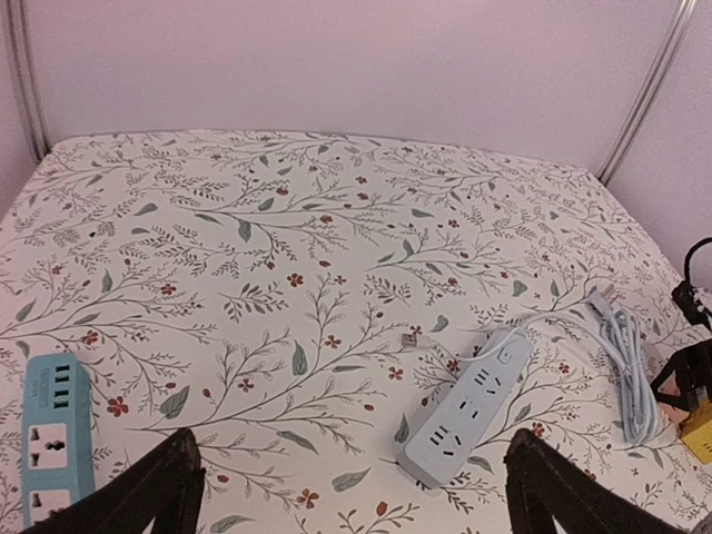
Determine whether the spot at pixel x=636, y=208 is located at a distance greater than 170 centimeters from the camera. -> No.
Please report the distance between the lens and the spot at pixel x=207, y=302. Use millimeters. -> Close to 339 millimeters.
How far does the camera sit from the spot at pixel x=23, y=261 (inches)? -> Close to 12.5 inches.
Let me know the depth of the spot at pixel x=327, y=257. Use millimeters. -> 410 millimeters from the camera.
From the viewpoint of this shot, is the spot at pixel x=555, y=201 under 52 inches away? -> Yes.
